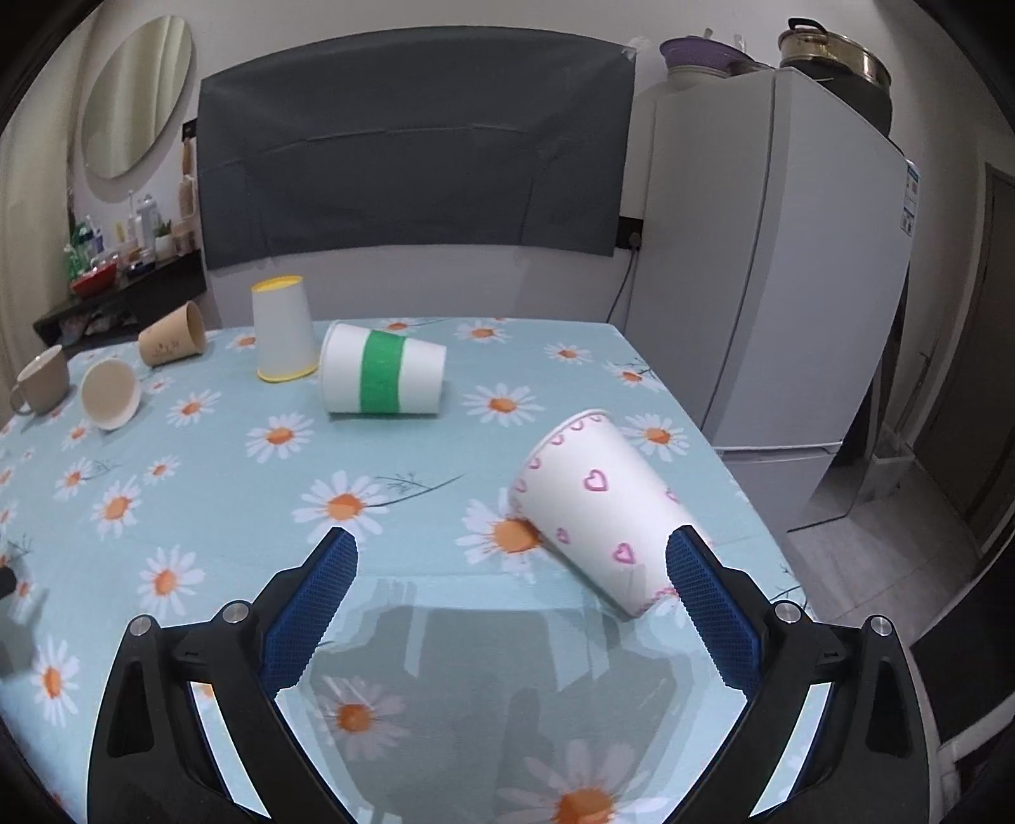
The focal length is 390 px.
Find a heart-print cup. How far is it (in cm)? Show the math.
Location: (587, 479)
Endpoints: (564, 554), (652, 467)
Size in pixels = √((652 − 564)² + (554 − 467)²) = 124 px
Actual size ≈ 5.9 cm
Depth = focal length × actual size / size in pixels = 390 × 5.9 / 124 = 18.6 cm
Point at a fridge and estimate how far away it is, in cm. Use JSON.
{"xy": [780, 207], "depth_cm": 40.9}
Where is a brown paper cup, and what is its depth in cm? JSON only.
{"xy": [177, 336], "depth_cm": 34.0}
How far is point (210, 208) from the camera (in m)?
0.73
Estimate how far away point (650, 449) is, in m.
0.29
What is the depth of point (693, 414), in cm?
72.2
